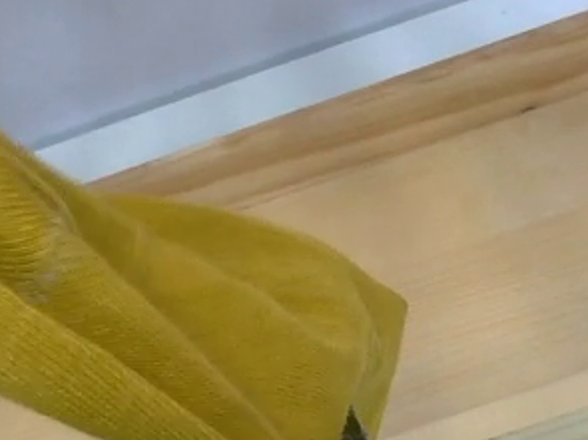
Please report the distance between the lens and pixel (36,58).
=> It's 57.6 cm away.
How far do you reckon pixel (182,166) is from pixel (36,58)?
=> Around 18.5 cm, point to point.
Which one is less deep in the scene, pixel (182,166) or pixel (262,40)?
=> Pixel (182,166).
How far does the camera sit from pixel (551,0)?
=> About 56.8 cm from the camera.
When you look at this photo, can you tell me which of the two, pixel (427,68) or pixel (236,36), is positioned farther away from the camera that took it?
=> It's pixel (236,36).
